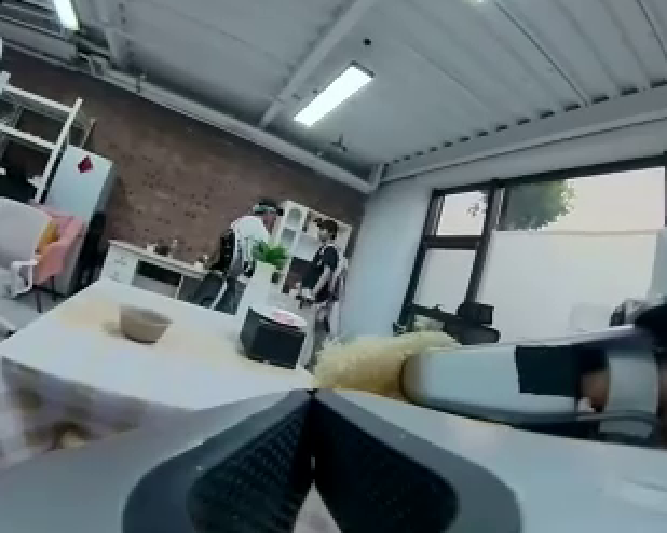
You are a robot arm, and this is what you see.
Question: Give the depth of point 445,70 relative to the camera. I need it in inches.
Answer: That's 91.2 in.

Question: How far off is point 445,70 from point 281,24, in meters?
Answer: They're about 1.411 m apart.

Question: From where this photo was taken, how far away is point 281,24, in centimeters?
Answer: The depth is 225.3 cm.

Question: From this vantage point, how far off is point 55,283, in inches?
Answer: It's roughly 103.4 in from the lens.

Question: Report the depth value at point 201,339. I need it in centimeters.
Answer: It's 78.5 cm away.

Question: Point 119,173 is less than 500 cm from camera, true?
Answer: Yep.

